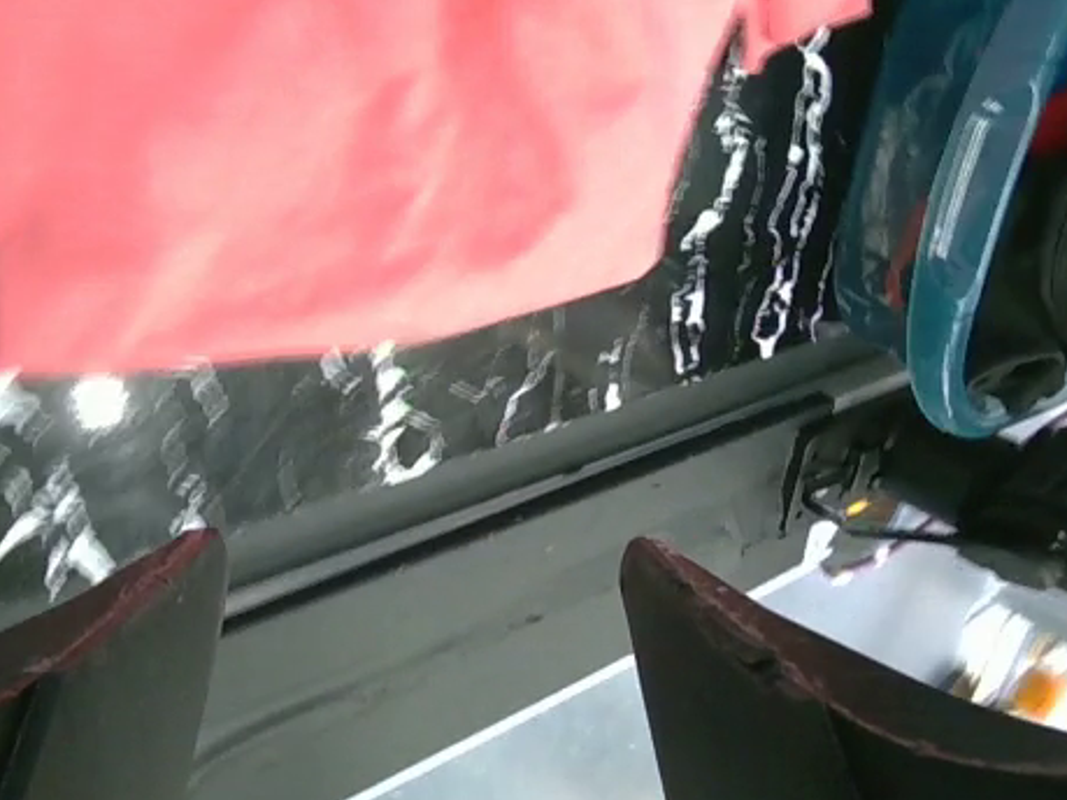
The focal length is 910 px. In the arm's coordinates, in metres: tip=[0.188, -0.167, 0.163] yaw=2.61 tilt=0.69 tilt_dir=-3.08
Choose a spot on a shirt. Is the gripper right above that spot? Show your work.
Shirt: at (319, 103)
Where the gripper would land: (146, 302)
Offset right in the image ≈ 0.058 m
Offset up in the image ≈ 0.048 m
Image right, in the arm's axes = (cos(yaw), sin(yaw)) = (cos(2.61), sin(2.61)) = (-0.862, 0.507)
Image up, in the arm's axes = (-sin(yaw), cos(yaw)) = (-0.507, -0.862)
Move = offset right · image right + offset up · image up = 0.058 · (-0.862, 0.507) + 0.048 · (-0.507, -0.862) = (-0.074, -0.012) m
Goal = tip + move = (0.188, -0.167) + (-0.074, -0.012) = (0.114, -0.179) m
Distance to move = √((-0.074)² + (-0.012)²) = 0.075 m
Lined up (within 0.02 m)? 0.075 ≥ 0.02, so no
